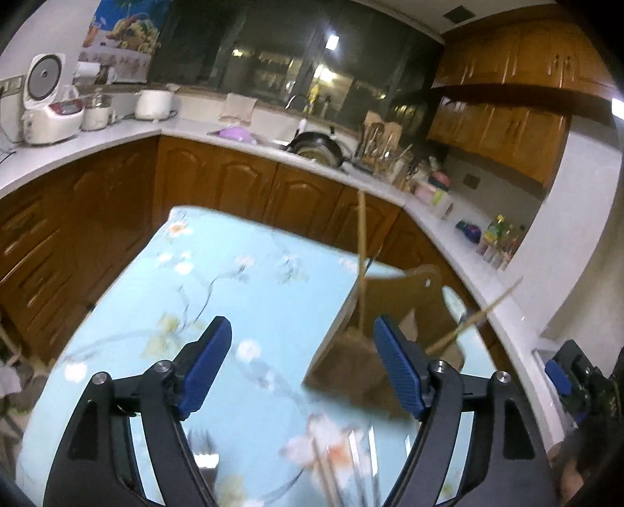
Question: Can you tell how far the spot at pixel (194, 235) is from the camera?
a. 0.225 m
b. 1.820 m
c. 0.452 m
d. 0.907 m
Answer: c

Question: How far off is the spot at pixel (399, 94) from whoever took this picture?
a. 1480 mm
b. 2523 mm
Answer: a

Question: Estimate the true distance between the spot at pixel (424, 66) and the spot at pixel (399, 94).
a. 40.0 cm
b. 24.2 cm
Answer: a

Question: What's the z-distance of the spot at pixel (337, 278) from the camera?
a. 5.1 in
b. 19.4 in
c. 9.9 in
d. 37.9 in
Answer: b

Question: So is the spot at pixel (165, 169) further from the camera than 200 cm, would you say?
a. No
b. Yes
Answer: a

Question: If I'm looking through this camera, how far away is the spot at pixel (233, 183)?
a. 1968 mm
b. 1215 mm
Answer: b

